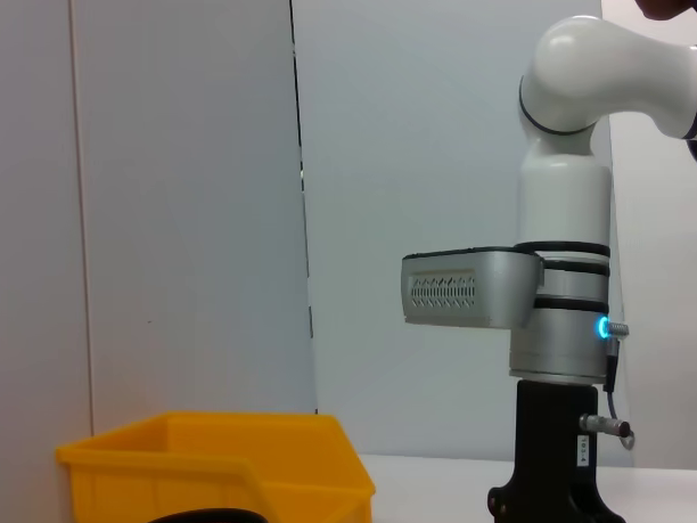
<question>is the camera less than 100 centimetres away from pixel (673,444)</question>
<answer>nope</answer>
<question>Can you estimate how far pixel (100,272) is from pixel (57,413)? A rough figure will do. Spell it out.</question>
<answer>twelve centimetres</answer>
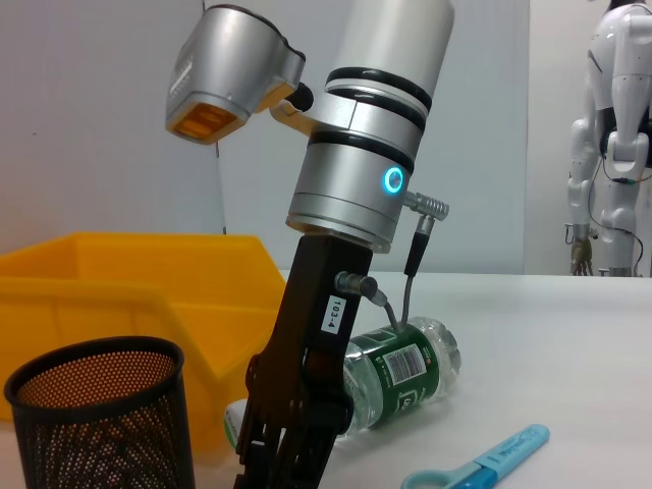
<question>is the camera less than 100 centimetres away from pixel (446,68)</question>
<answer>yep</answer>
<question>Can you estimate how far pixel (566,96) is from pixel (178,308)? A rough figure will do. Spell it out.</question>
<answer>two hundred fifteen centimetres</answer>
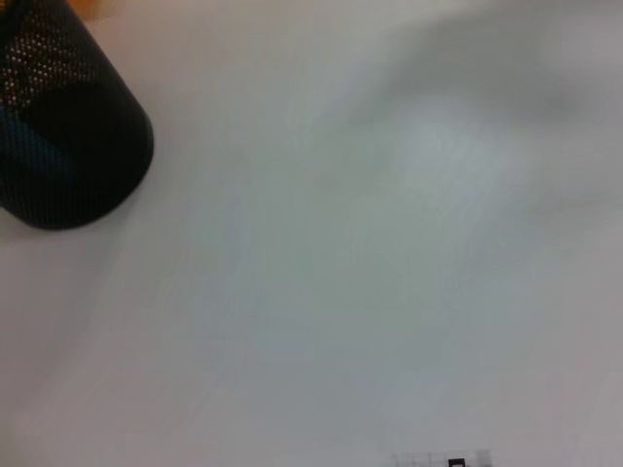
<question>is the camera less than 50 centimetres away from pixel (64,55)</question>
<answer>yep</answer>
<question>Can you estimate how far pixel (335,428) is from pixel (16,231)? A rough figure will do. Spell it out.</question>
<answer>eighteen centimetres</answer>
